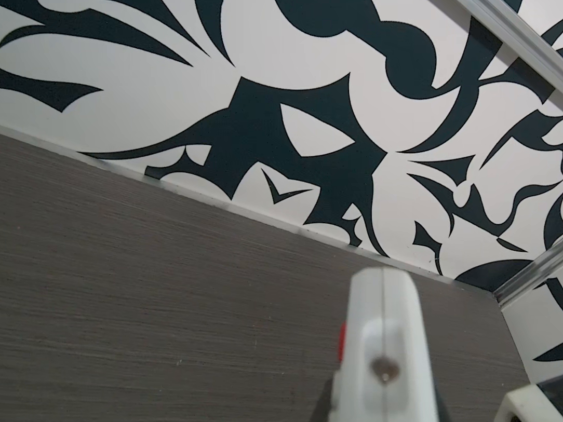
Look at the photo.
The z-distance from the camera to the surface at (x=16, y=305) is 39 centimetres.
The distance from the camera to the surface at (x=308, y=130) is 51 centimetres.
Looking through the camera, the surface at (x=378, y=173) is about 55 centimetres away.
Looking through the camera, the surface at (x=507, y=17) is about 34 centimetres away.
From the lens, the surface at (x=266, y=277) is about 51 centimetres away.
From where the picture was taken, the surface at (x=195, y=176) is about 57 centimetres away.
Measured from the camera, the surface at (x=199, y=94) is 48 centimetres away.
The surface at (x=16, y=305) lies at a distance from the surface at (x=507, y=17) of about 56 centimetres.
